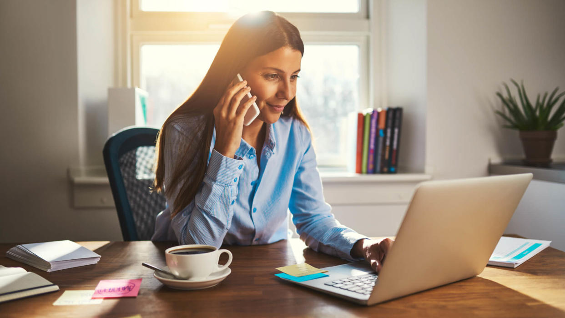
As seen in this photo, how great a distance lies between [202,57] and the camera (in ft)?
8.17

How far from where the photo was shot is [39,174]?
2.15 m

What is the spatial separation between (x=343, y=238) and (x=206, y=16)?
179 cm

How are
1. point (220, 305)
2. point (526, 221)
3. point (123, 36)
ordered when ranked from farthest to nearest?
point (123, 36) > point (526, 221) > point (220, 305)

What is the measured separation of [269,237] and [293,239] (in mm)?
90

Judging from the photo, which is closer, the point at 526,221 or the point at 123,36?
the point at 526,221

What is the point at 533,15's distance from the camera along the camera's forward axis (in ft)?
7.54

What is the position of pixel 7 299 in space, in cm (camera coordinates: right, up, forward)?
(-46, -23, 73)

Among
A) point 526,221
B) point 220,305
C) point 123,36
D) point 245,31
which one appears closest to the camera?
point 220,305

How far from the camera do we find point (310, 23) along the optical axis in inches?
97.5

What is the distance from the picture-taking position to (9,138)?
213cm

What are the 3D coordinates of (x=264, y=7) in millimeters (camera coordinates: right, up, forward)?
(-101, 850, 2484)

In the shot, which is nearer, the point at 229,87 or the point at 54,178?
the point at 229,87

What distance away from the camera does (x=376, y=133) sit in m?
2.27

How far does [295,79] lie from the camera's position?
1281mm

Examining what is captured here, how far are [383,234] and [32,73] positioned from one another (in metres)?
1.93

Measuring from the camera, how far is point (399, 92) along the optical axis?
247cm

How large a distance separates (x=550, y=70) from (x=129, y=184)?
217 cm

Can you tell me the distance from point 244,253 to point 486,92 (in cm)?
175

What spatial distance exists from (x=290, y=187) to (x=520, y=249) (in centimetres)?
62

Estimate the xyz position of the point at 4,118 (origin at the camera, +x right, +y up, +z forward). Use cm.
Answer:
(-134, 19, 212)

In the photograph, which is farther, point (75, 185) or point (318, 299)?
point (75, 185)

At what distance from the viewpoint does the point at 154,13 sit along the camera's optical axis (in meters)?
2.44
